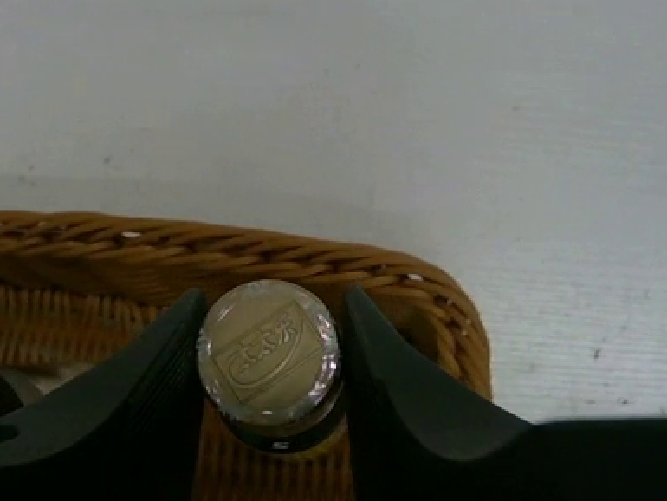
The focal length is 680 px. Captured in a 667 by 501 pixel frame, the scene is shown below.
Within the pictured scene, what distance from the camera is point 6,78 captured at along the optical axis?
343 mm

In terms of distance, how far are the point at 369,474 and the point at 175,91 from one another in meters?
0.269

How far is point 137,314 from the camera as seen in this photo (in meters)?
0.293

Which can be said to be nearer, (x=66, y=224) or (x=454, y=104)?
(x=66, y=224)

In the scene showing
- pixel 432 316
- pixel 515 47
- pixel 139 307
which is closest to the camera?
pixel 432 316

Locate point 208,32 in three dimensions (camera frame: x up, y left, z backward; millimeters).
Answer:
(110, 63, -337)

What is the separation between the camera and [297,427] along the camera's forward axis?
4.83 inches

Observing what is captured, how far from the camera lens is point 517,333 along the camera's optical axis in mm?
286

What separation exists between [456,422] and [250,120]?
26.2 centimetres

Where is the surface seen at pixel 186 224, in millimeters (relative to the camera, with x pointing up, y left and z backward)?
(10, 54, -247)

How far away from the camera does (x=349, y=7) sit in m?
0.332

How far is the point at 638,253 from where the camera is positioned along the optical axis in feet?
0.947

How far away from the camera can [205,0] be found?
341mm

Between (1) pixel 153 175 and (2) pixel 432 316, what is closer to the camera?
(2) pixel 432 316

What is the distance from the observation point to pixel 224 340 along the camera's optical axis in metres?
0.125

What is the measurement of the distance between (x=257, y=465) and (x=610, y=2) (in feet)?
0.855

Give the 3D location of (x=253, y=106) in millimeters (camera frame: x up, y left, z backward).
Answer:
(69, 39, -324)

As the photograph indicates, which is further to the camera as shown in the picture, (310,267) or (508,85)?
(508,85)

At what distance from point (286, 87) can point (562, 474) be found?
30.4 cm

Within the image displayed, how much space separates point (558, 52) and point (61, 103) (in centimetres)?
24.3

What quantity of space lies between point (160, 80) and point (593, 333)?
231 millimetres

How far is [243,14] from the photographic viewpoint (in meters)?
0.337

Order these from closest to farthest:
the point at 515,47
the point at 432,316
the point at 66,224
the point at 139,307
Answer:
the point at 432,316
the point at 66,224
the point at 139,307
the point at 515,47
